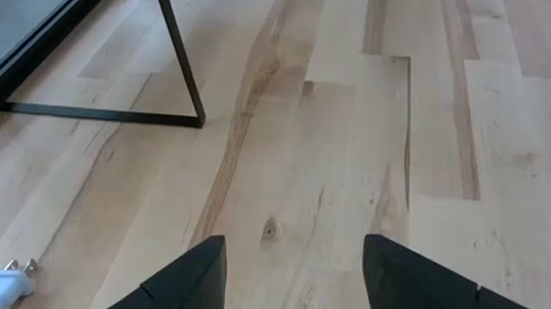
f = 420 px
Depth-wise, along the approach, the white plug at (9, 286) lies in front of the fingers by 101 millimeters.
In the wrist camera image, the vertical offset of the white plug at (9, 286) from the gripper's pointing line is 83 millimeters down.
Aligning the TCP with the white plug at (9, 286) requires a shift to the left.
